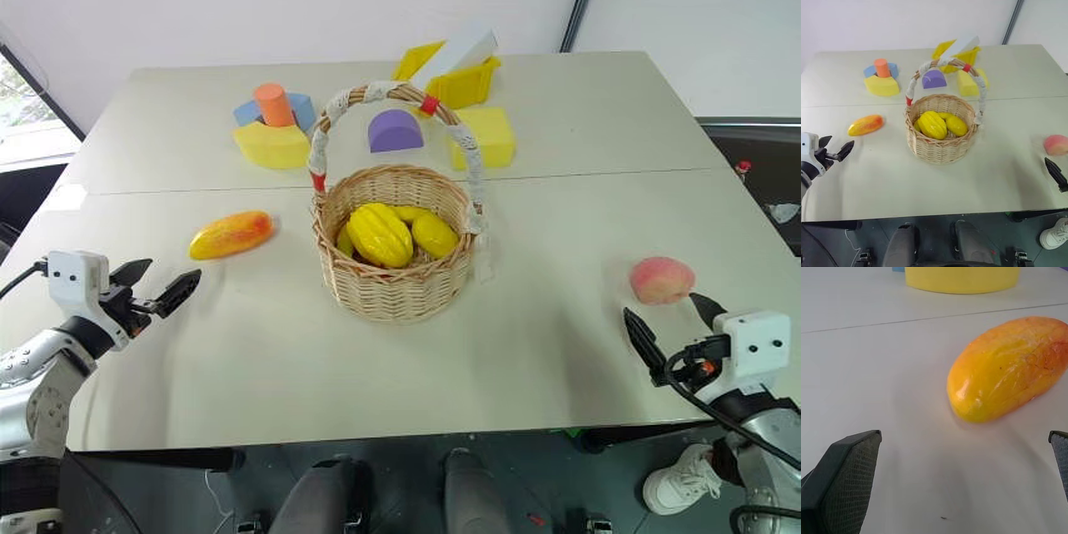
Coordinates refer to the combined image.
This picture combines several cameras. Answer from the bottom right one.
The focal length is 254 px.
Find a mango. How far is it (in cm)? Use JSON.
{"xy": [1013, 368], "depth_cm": 13.4}
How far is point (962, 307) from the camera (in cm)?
26.9
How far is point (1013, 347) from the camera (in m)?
0.139
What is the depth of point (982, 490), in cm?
12.4
